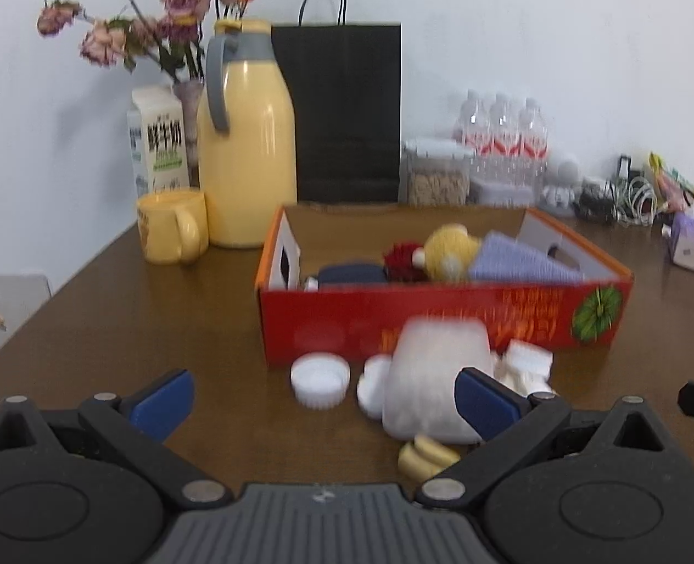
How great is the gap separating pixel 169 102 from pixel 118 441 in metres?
0.613

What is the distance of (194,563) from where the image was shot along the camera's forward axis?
42 millimetres

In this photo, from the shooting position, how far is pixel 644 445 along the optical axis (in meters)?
0.071

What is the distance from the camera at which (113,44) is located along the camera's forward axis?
0.436 meters

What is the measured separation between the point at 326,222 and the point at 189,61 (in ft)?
1.192

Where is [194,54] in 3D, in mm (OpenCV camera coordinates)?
(-241, -365, 550)

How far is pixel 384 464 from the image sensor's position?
22.8 centimetres

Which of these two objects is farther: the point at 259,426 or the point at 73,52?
the point at 73,52

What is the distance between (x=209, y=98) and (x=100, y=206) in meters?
0.490

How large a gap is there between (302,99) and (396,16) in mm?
260

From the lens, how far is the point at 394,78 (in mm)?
588

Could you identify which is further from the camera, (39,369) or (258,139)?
(258,139)

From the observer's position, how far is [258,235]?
0.541 meters

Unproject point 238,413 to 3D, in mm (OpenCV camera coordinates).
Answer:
(-74, 91, 264)

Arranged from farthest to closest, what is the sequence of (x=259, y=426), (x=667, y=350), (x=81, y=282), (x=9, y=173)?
(x=9, y=173), (x=81, y=282), (x=667, y=350), (x=259, y=426)

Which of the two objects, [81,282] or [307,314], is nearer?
[307,314]

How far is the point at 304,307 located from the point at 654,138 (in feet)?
3.242

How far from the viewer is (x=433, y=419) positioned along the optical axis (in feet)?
0.724

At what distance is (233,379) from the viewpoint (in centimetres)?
29.8

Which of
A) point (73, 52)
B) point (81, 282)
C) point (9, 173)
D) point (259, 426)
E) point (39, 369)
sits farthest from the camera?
point (9, 173)

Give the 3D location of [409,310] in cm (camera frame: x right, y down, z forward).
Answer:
(4.5, 2.0, 29.1)

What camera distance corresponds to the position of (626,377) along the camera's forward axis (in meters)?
0.290

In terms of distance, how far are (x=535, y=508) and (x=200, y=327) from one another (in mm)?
351
